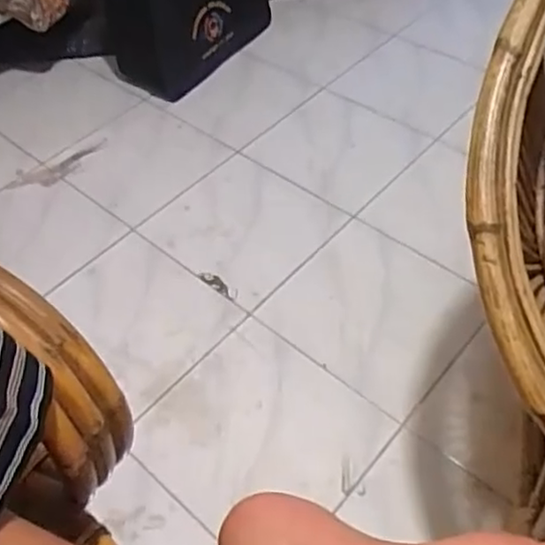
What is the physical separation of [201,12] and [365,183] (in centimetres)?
65.4

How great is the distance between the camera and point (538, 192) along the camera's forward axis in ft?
2.203

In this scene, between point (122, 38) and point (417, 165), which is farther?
point (122, 38)

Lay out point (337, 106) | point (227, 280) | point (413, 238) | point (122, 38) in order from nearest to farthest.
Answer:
point (227, 280)
point (413, 238)
point (337, 106)
point (122, 38)

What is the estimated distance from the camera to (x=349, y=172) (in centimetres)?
135.6

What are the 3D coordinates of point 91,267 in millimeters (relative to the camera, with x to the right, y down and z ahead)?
(-347, -10, 1248)

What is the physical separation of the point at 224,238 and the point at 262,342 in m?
0.242

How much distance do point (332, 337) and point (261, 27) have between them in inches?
41.30

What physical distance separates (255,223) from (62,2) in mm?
747

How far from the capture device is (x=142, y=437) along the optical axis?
3.289 ft

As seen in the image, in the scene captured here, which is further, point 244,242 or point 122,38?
point 122,38

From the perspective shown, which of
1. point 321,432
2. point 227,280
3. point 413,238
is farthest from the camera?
point 413,238

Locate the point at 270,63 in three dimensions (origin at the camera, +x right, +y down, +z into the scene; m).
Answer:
(-0.004, -0.537, 1.661)

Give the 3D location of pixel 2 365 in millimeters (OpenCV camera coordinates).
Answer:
(-152, 52, 365)

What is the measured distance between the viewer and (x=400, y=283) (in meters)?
1.174

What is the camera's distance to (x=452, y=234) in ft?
4.264

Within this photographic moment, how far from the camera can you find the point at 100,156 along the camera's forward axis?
4.734 feet

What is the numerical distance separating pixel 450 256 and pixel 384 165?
22.5cm

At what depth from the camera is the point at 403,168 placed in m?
1.339

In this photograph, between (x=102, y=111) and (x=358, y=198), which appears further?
(x=102, y=111)

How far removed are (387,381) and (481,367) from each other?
144 millimetres

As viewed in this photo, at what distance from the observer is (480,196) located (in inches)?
23.09

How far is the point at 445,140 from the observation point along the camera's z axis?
1482 millimetres
